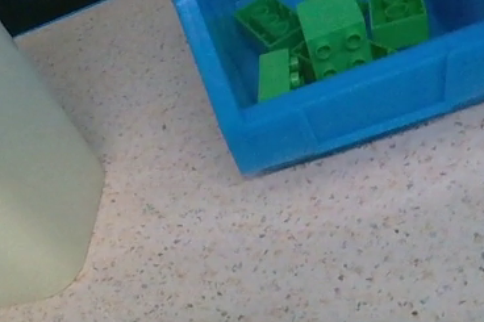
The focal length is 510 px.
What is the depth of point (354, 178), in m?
0.282
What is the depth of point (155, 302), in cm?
28.4
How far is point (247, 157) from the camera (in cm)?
27.1
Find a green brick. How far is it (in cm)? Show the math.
Pixel: (332, 17)
Edges: (306, 41), (365, 21)
Span in pixels = sqrt((365 - 306)^2 + (41 - 21)^2) = 62 px
True span: about 3.1 cm
Depth = focal length * true span / span in pixels = 510 * 3.1 / 62 = 25.5 cm
